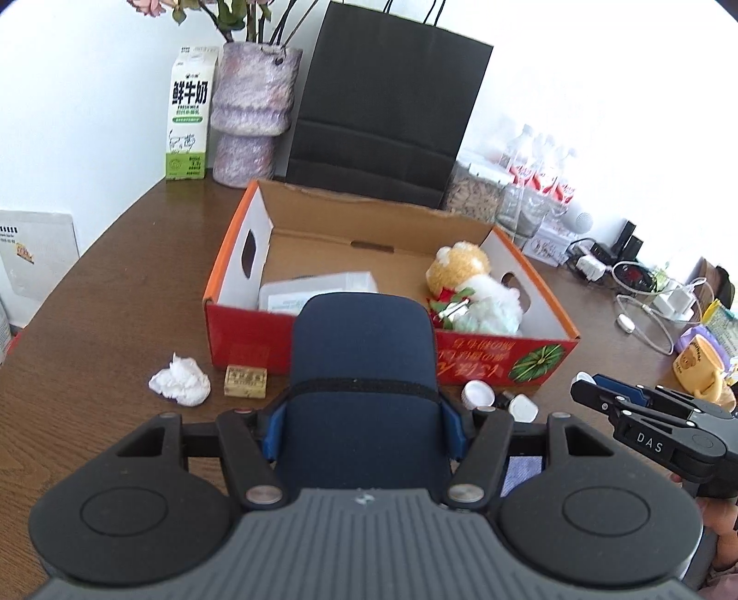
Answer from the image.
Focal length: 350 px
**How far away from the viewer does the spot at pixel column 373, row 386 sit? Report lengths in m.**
Around 0.115m

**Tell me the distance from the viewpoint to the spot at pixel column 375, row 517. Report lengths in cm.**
Around 5.2cm

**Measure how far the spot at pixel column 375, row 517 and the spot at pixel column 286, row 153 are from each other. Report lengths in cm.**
Around 60.1cm

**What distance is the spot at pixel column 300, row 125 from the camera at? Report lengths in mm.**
Around 460mm

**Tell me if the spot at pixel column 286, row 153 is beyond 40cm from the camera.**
Yes

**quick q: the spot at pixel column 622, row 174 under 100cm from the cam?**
Yes

